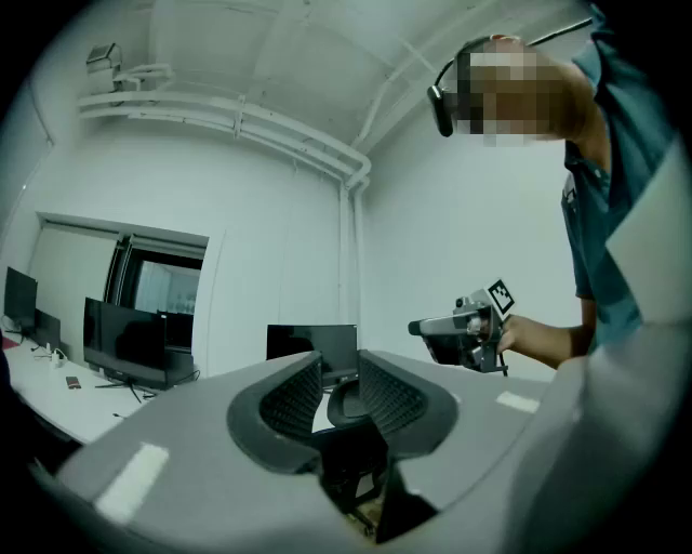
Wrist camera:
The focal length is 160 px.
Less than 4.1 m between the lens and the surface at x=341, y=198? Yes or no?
yes
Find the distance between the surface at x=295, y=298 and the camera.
124.0 cm
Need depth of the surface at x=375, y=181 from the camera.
178.6 cm
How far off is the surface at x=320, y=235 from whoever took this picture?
152.6 cm
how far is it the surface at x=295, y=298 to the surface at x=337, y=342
47.1 cm
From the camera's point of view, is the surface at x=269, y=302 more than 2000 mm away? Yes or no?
no
